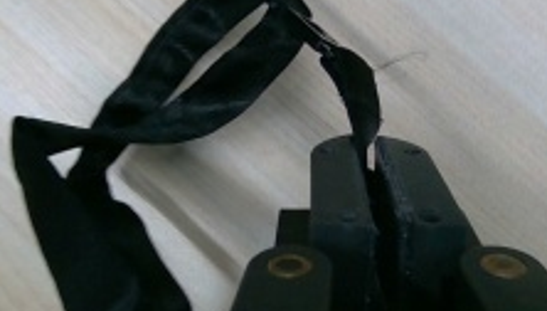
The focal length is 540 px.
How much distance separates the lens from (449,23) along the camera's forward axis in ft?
0.485

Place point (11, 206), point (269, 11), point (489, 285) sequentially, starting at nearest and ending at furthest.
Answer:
point (489, 285) → point (269, 11) → point (11, 206)

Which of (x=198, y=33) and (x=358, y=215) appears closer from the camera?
(x=358, y=215)

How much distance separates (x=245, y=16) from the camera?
15.1 cm

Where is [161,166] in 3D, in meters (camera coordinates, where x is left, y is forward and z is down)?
(0.032, 0.158, 0.003)

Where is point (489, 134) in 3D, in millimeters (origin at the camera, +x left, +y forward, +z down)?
(-61, 146, -6)

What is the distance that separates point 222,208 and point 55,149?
0.156 ft

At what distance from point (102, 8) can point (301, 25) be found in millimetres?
64

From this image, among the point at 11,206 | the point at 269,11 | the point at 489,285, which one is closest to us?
the point at 489,285

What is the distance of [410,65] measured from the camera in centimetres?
14.9

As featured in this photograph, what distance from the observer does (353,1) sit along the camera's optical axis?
15.2 centimetres

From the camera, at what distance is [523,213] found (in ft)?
0.473

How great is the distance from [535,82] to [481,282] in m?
0.097

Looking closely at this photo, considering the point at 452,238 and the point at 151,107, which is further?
the point at 151,107

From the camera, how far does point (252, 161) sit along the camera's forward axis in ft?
0.508

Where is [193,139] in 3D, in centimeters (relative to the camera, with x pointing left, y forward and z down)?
(2.2, 15.4, -0.5)

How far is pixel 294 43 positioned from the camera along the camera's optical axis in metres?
0.140

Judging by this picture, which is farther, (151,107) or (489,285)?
(151,107)

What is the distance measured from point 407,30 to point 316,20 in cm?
2.6

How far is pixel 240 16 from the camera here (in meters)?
0.150

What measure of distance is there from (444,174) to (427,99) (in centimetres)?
2.1

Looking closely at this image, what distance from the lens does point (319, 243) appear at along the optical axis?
8.0cm

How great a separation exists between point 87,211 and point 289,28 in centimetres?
7.2
